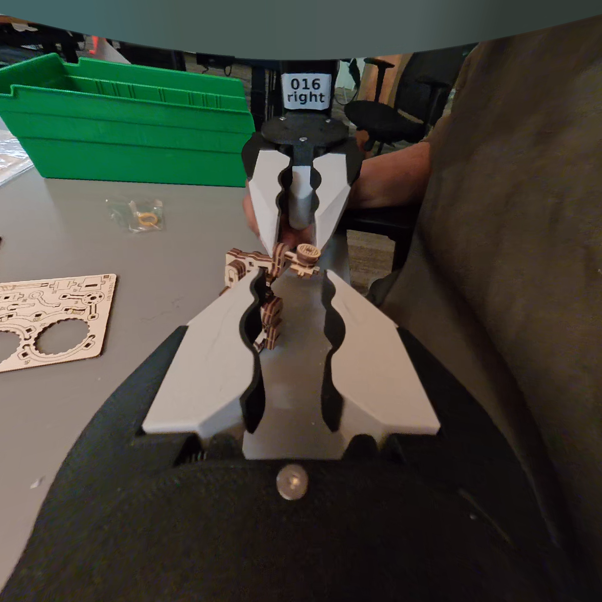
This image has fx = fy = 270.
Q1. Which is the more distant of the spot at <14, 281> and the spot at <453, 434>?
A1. The spot at <14, 281>

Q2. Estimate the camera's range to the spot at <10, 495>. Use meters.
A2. 0.138 metres

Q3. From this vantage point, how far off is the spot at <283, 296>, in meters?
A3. 0.266 metres

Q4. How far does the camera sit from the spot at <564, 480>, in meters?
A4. 0.127 metres

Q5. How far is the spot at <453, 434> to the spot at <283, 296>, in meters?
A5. 0.212 metres

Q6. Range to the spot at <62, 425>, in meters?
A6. 0.163 metres

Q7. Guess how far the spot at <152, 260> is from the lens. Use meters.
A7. 0.273 metres

